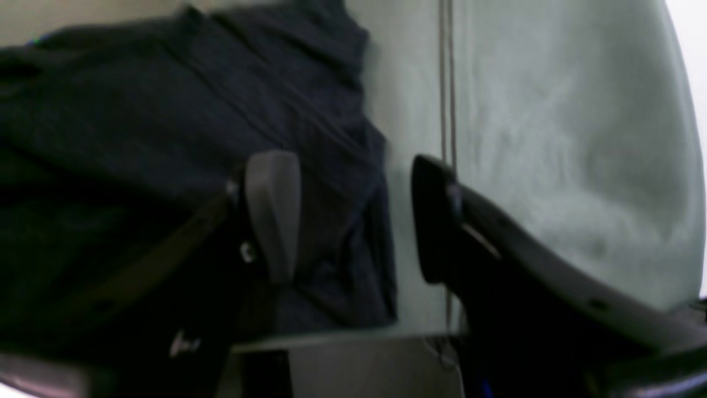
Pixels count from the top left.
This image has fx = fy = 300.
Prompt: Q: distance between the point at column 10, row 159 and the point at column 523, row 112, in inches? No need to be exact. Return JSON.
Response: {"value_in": 13}

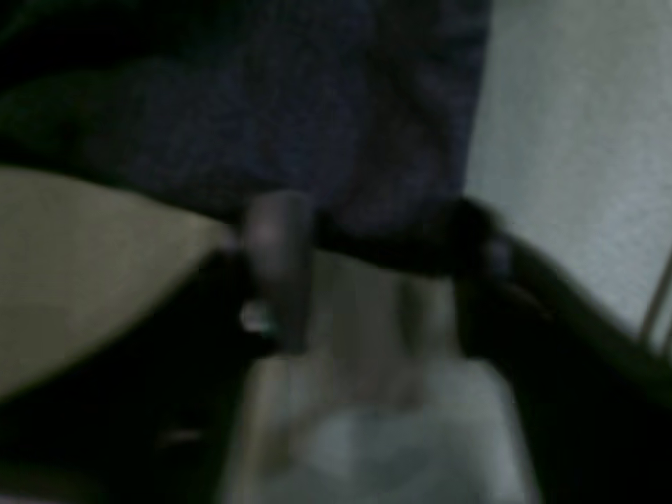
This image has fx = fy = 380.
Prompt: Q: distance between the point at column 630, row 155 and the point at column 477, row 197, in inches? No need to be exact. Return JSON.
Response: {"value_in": 2}

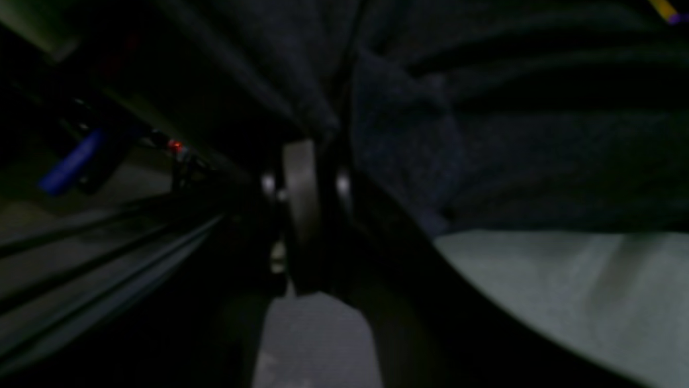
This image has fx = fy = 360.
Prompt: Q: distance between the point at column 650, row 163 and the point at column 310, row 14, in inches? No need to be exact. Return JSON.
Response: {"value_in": 6}

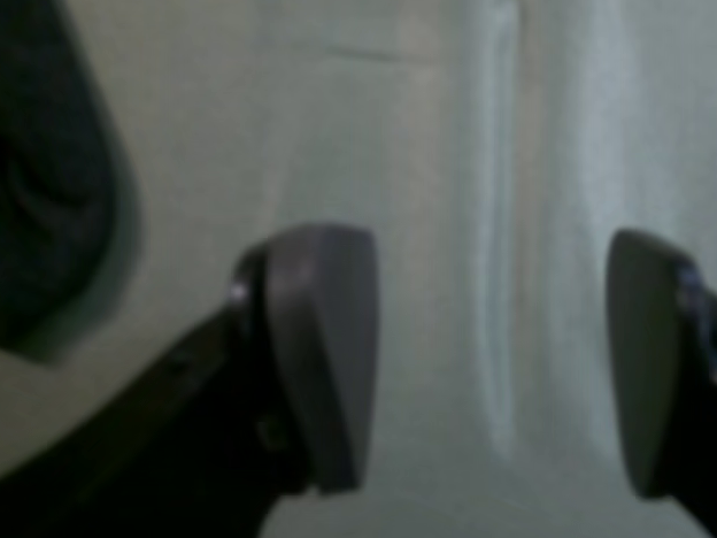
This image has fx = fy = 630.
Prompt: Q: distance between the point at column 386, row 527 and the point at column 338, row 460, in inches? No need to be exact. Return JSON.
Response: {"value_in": 5}

